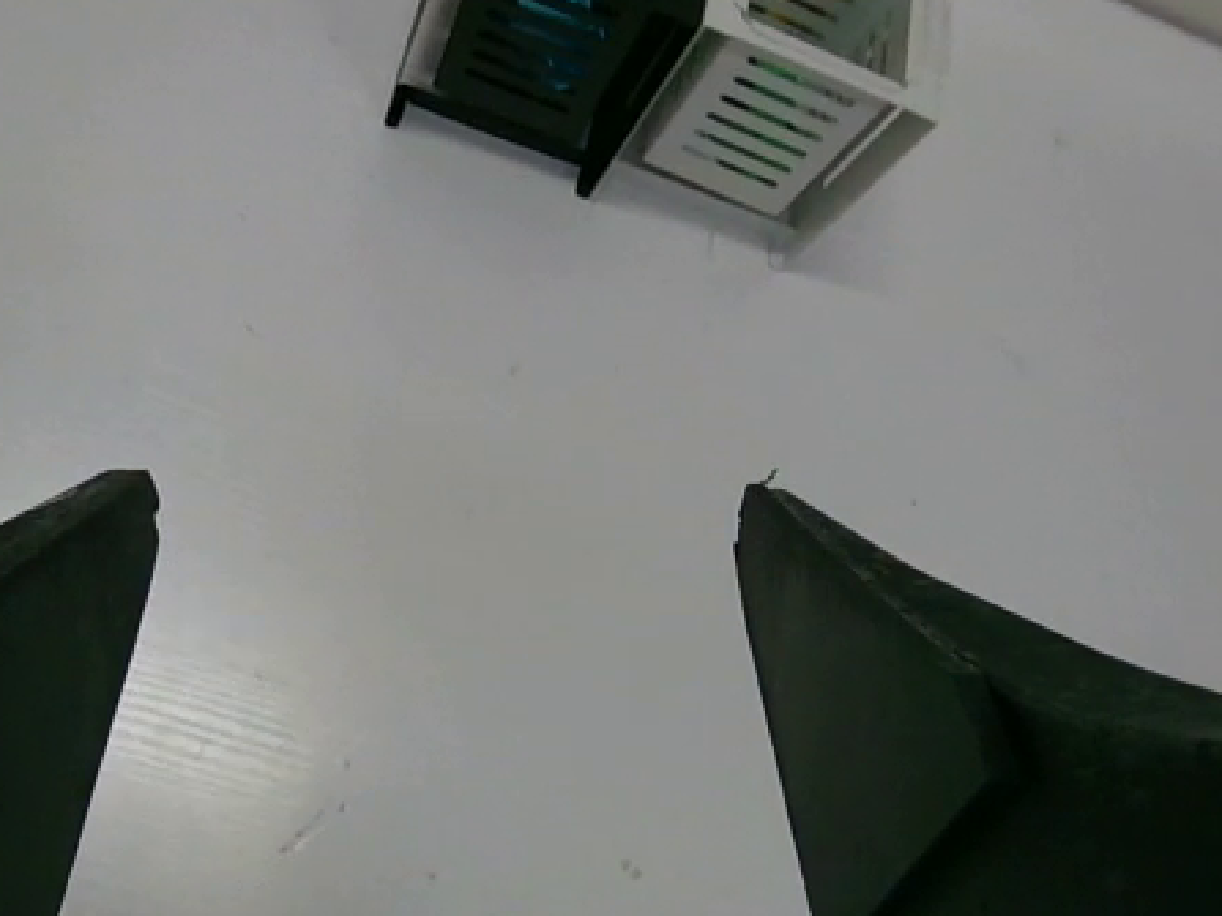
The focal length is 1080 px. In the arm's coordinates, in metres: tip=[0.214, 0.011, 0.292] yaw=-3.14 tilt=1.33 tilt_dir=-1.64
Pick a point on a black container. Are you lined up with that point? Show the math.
Black container: at (559, 12)
Where the gripper would land if it went straight down: (261, 743)
Error right in the image ≈ 0.085 m
Error up in the image ≈ 0.281 m
Image right, in the arm's axes = (cos(yaw), sin(yaw)) = (cos(-3.14), sin(-3.14)) = (-1.000, -0.002)
Image up, in the arm's axes = (-sin(yaw), cos(yaw)) = (0.002, -1.000)
Move = error right · image right + error up · image up = 0.085 · (-1.000, -0.002) + 0.281 · (0.002, -1.000) = (-0.084, -0.281) m
Target = tip + move = (0.214, 0.011) + (-0.084, -0.281) = (0.130, -0.270) m
Length of the move = √((-0.084)² + (-0.281)²) = 0.293 m
Lined up (within 0.02 m)? 0.293 ≥ 0.02, so no
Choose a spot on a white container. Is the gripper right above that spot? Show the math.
White container: at (807, 80)
Where the gripper would land if it went straight down: (261, 743)
Error right in the image ≈ 0.185 m
Error up in the image ≈ 0.253 m
Image right, in the arm's axes = (cos(yaw), sin(yaw)) = (cos(-3.14), sin(-3.14)) = (-1.000, -0.002)
Image up, in the arm's axes = (-sin(yaw), cos(yaw)) = (0.002, -1.000)
Move = error right · image right + error up · image up = 0.185 · (-1.000, -0.002) + 0.253 · (0.002, -1.000) = (-0.184, -0.253) m
Target = tip + move = (0.214, 0.011) + (-0.184, -0.253) = (0.030, -0.242) m
Length of the move = √((-0.184)² + (-0.253)²) = 0.313 m
Lined up (within 0.02 m)? 0.313 ≥ 0.02, so no
